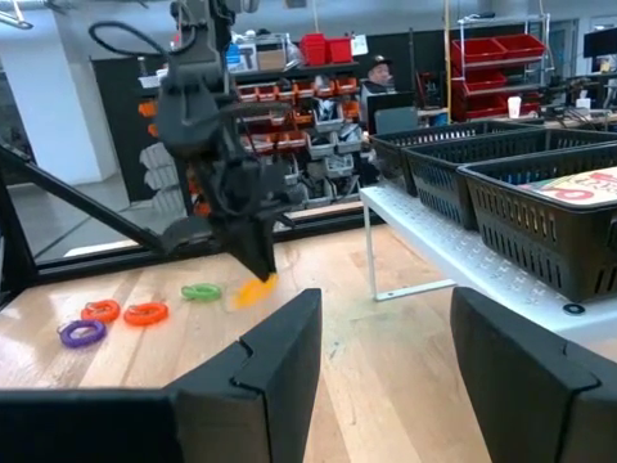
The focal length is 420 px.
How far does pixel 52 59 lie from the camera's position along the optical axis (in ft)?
14.791

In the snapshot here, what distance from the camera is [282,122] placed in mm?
2334

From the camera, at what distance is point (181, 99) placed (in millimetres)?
419

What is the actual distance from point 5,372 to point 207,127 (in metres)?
0.352

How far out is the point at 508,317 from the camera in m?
0.082

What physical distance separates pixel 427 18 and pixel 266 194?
4836mm

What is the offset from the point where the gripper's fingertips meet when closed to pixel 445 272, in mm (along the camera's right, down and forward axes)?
(70, 8, 161)

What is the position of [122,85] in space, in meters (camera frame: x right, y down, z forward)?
(-1.569, -1.243, 3.685)

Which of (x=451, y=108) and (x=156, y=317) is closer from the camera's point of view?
(x=156, y=317)

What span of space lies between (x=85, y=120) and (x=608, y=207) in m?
5.271

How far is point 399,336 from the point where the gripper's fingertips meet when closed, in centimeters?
34.2

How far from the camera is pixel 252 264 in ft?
1.614

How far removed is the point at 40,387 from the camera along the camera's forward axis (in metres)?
0.461

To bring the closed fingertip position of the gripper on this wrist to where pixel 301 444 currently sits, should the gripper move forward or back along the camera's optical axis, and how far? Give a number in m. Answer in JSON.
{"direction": "back", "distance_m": 0.026}

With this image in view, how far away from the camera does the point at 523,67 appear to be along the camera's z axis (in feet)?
13.071

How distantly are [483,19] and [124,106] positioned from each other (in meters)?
3.712

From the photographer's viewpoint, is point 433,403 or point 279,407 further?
point 433,403

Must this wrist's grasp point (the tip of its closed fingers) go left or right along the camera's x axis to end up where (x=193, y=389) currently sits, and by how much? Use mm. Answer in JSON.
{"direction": "left", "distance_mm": 36}

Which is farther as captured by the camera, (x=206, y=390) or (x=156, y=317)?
(x=156, y=317)

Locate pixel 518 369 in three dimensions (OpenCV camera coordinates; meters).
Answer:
(0.036, 0.024, 0.068)

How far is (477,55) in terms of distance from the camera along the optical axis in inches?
155.25

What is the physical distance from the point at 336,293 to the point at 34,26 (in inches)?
206.44

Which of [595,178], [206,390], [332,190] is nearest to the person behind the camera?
[206,390]

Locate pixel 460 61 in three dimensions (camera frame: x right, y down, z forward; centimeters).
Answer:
(149.0, -166.4, 393.5)

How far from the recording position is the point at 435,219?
1.108 ft

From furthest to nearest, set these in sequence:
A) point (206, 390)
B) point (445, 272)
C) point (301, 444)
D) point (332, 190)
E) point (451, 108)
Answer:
1. point (451, 108)
2. point (332, 190)
3. point (445, 272)
4. point (301, 444)
5. point (206, 390)

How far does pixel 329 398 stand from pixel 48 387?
1.003 feet
